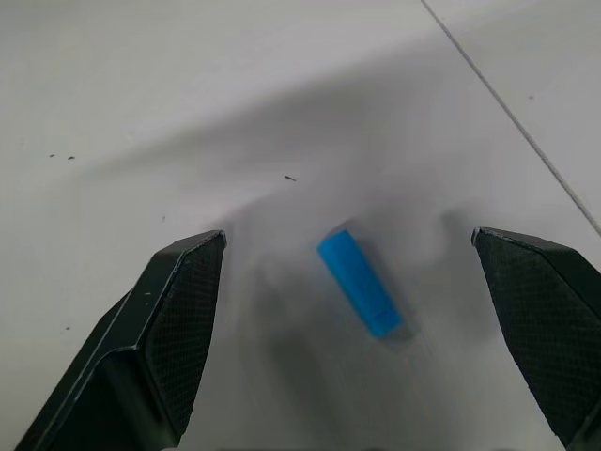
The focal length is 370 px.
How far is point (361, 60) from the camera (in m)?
0.153
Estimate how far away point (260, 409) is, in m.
0.097
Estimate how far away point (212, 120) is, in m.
0.133
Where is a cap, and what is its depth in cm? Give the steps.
Pixel: (360, 283)
Opposite edges: (329, 234), (391, 333)
Apparent size = sqrt((391 - 329)^2 + (333 - 234)^2) = 117 px
Physical size: about 3.4 cm
Distance from the camera = focal length * physical size / apparent size = 370 * 3.4 / 117 = 10.8 cm
